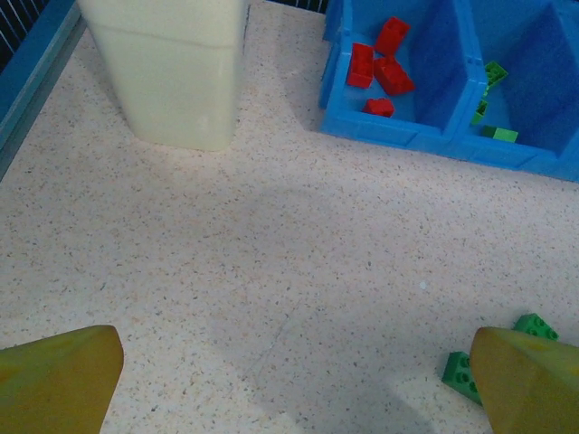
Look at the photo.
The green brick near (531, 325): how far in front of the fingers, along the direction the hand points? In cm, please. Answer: roughly 21.2 cm
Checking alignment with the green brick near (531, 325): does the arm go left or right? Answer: right
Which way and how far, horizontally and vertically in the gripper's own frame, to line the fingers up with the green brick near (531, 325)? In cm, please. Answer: 25.0 cm to the right, 19.5 cm down
